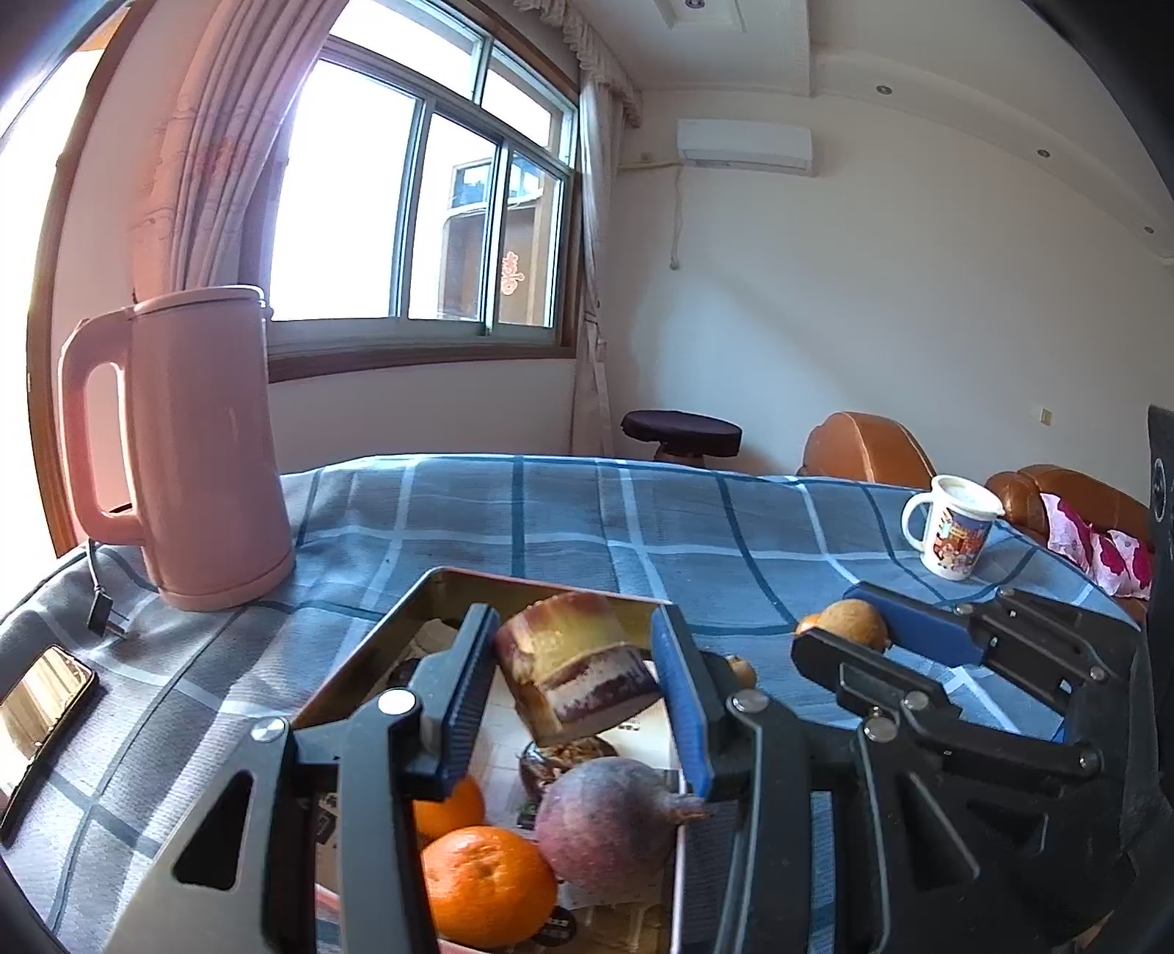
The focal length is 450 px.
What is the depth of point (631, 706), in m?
0.092
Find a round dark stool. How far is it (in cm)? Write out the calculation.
Position in the image: (687, 439)
Endpoints: (621, 428), (739, 447)
Size in the image = √((739 - 621)² + (447 - 428)²) = 120 px
Actual size ≈ 56.8 cm
Depth = focal length × actual size / size in the image = 450 × 56.8 / 120 = 213.0 cm
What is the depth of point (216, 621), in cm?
23.0
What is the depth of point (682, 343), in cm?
238.2
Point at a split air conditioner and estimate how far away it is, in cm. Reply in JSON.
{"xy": [719, 144], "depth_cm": 179.0}
